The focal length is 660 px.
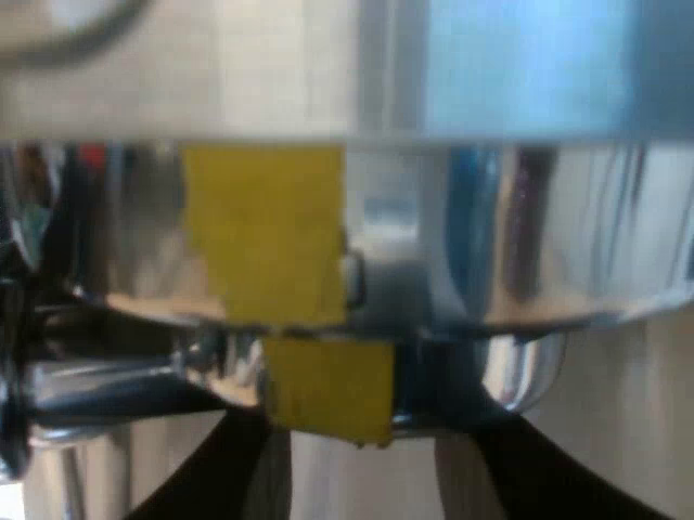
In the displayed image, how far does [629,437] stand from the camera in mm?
164

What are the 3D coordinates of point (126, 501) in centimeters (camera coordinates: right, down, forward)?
(-6.1, 6.1, 17.8)

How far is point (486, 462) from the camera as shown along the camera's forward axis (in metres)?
0.081

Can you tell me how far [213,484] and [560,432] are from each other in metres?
0.111

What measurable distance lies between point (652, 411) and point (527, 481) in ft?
0.336

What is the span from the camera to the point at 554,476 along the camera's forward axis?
7.5 cm

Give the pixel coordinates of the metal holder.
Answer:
[510,374]

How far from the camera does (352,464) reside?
0.555 ft

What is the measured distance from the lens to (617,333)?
16.0 cm

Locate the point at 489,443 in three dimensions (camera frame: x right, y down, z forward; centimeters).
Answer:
(1.7, 2.2, 8.4)

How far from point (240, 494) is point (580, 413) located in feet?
0.365

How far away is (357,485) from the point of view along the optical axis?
0.170 meters

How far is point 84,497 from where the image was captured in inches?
6.83

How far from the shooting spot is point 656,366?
16.1 centimetres
